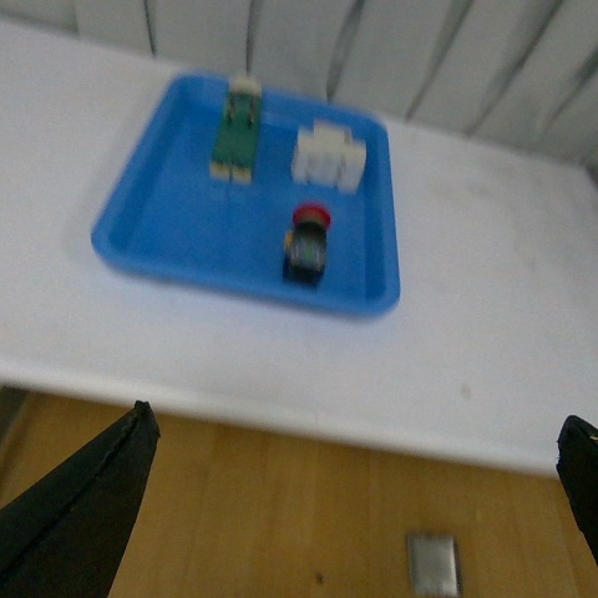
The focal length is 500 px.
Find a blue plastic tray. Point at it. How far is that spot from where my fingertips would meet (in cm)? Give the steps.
Where the fingertips would meet: at (348, 411), depth ≈ 10.2 cm
Blue plastic tray: at (173, 223), depth ≈ 47.2 cm
Ahead = object depth − fingertip depth = 47.2 − 10.2 = 37.0 cm
Right of the fingertips ≈ -13.3 cm
Down from the fingertips ≈ -10.0 cm
Distance = √(ahead² + right² + down²) = √(37.0² + (-13.3)² + (-10.0)²) = 40.6 cm
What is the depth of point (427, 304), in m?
0.483
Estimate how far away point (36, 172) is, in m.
0.478
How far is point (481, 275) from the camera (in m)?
0.529
